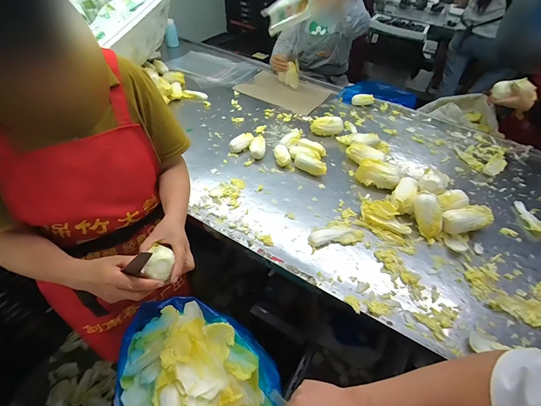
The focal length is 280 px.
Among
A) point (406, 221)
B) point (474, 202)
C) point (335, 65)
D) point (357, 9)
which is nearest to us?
point (406, 221)

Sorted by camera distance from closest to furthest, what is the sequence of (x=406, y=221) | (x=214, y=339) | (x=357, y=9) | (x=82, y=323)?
(x=214, y=339), (x=82, y=323), (x=406, y=221), (x=357, y=9)

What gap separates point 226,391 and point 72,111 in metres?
0.633

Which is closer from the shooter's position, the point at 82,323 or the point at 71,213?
the point at 71,213

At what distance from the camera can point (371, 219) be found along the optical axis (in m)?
0.857

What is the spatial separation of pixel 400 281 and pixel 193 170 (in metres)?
0.726

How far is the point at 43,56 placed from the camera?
431mm

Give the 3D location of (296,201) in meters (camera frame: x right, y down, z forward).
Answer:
(0.085, -0.004, 0.914)

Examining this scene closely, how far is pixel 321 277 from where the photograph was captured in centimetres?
71.5

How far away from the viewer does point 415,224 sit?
2.860 ft

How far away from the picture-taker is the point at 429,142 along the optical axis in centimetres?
124.0

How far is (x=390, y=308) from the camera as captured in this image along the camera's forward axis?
0.681 meters

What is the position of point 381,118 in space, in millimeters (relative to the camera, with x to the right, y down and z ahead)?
(529, -402, 1334)

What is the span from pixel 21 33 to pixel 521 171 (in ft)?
5.156

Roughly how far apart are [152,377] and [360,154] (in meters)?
0.928

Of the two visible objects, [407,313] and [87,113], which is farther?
[407,313]

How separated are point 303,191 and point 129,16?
0.952 metres

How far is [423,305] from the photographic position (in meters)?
0.694

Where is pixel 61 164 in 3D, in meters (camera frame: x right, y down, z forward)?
(-0.377, -0.070, 0.507)

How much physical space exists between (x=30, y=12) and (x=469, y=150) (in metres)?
1.471

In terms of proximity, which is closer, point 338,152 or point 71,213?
point 71,213

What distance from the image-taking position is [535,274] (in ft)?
2.599

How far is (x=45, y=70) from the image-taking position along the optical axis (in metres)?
0.448
